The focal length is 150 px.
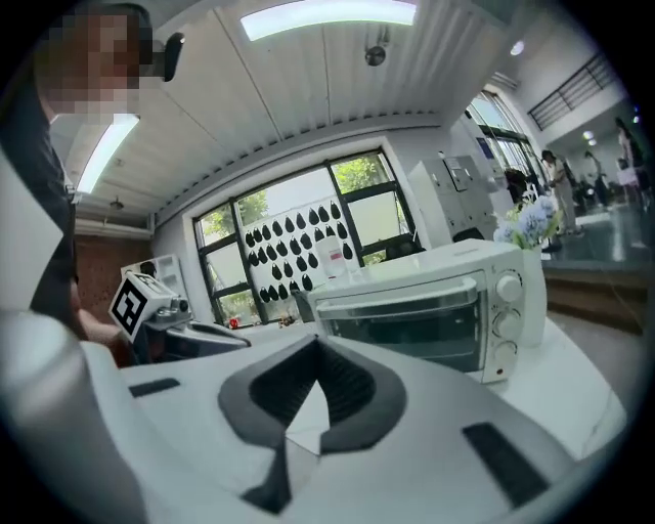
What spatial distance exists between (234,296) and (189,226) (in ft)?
5.02

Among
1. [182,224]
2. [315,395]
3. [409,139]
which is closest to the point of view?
[315,395]

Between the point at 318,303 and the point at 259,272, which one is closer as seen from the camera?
the point at 318,303

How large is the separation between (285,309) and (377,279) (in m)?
2.29

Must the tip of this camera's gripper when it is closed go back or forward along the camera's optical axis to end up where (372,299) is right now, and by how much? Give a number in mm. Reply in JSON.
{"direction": "forward", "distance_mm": 173}

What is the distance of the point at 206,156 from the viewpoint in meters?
1.57

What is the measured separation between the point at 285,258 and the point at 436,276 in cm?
225.2

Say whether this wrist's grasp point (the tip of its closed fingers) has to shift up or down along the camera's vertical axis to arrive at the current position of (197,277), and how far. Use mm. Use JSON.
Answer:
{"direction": "down", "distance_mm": 228}

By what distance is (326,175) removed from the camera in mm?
2273

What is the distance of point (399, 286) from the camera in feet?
0.80

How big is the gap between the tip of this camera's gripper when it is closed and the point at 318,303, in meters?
0.25

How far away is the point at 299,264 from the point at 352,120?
2.34m

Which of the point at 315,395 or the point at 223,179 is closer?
the point at 315,395

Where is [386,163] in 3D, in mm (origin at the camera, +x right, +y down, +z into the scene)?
(1050, -1568, 2119)

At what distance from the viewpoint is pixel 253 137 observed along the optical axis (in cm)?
163.3

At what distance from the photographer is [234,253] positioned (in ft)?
7.89

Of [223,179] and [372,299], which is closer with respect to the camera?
[372,299]

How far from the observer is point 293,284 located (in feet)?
7.67

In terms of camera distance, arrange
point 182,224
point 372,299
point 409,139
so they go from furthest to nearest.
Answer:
point 182,224 → point 409,139 → point 372,299

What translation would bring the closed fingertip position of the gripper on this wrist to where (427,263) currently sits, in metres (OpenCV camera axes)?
(0.216, -0.049, 0.162)

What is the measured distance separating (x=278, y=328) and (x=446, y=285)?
2.18 meters

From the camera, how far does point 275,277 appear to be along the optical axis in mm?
2352

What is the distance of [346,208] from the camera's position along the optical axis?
2192mm

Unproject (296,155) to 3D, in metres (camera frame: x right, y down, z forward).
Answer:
(-0.350, -1.546, 1.978)

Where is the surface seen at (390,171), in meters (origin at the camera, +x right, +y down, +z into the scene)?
(1.094, -1.410, 2.104)

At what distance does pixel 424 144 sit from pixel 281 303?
3.37m

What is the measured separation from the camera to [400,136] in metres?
1.84
